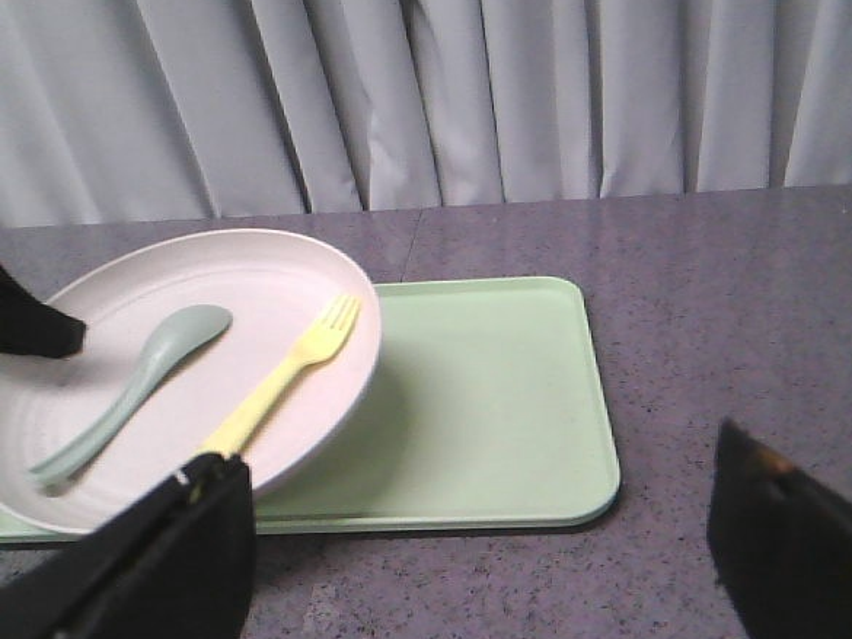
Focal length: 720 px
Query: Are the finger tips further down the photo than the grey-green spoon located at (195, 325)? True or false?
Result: true
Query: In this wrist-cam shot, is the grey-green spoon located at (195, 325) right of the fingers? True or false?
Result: false
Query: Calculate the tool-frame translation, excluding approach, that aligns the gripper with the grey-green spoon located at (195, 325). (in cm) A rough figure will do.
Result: 17 centimetres left, 10 centimetres down
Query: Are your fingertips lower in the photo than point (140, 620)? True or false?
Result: false
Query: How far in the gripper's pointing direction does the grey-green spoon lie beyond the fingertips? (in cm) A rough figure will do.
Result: 32 centimetres
